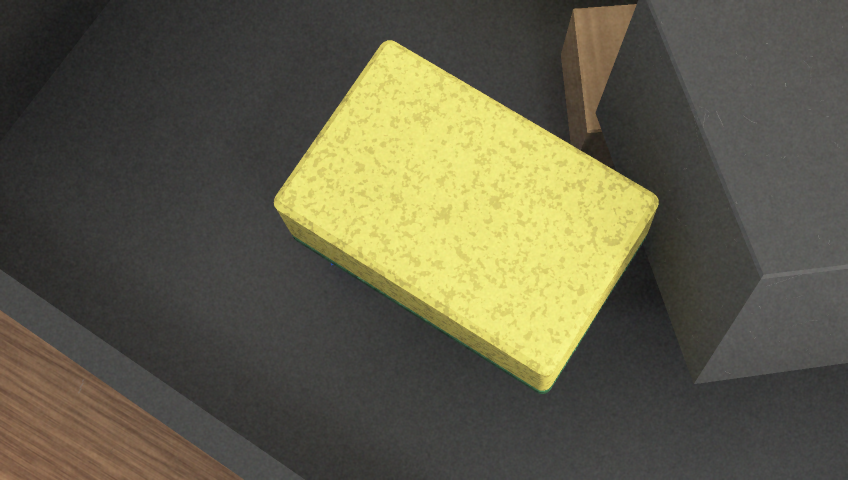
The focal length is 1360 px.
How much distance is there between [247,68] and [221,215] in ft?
0.185

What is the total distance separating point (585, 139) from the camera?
458 millimetres

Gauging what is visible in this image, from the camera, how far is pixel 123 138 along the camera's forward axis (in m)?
0.495

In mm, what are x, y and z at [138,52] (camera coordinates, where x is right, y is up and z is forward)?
(-106, 69, 503)

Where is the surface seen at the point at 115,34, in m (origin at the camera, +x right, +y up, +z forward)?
(-0.114, 0.076, 0.505)

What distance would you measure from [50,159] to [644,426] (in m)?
0.233

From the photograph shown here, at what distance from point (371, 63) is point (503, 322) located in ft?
0.280

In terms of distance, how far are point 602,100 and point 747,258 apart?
103 millimetres

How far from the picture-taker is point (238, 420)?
0.472 m

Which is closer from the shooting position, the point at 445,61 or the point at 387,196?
the point at 387,196

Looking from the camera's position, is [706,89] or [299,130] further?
[299,130]

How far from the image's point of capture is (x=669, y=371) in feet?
1.561

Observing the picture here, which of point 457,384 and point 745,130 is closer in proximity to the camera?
point 745,130

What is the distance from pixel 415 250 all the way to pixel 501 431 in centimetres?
11.6

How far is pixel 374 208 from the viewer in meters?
0.382

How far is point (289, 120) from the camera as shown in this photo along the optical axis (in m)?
0.497

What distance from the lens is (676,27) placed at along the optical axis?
39.0cm

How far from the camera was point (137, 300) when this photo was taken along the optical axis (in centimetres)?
48.2

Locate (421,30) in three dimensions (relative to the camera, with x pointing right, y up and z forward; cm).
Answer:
(-0.1, 7.8, 50.5)

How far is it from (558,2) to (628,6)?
0.052 metres

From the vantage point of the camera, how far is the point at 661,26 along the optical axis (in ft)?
1.278
